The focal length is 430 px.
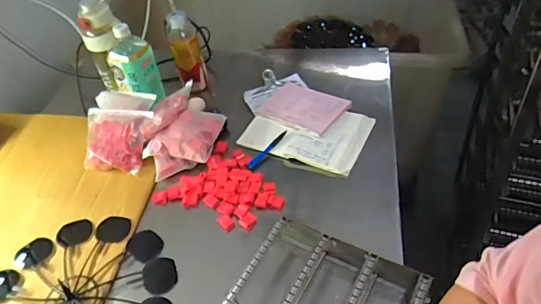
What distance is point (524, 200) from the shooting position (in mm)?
1029

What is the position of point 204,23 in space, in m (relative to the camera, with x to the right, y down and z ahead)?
(-0.334, -0.655, 2.175)

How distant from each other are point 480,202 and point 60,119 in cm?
116.7

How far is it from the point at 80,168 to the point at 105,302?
0.317 metres

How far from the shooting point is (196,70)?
3.370 ft

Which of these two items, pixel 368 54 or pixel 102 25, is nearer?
pixel 102 25

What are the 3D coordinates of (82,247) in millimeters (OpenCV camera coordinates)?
(-331, 169, 755)

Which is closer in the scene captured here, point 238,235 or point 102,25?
point 238,235

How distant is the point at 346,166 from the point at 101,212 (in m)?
0.471

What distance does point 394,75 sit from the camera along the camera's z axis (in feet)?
4.065

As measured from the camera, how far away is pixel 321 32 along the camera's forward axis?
1.754 metres

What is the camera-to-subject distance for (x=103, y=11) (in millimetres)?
886

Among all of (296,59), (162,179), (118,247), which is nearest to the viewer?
(118,247)

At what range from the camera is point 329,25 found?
1775mm

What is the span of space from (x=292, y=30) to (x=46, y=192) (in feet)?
3.859

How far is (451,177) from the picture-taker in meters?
1.692

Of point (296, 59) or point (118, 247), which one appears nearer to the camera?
point (118, 247)

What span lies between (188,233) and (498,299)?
0.516 metres

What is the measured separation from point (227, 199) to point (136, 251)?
181 mm

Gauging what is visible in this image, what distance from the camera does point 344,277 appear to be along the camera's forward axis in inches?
27.19

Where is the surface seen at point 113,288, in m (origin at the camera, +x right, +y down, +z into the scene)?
(-0.253, 0.220, 0.691)

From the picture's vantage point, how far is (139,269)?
2.347ft

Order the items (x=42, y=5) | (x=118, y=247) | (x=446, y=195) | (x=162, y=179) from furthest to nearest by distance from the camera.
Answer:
1. (x=446, y=195)
2. (x=42, y=5)
3. (x=162, y=179)
4. (x=118, y=247)
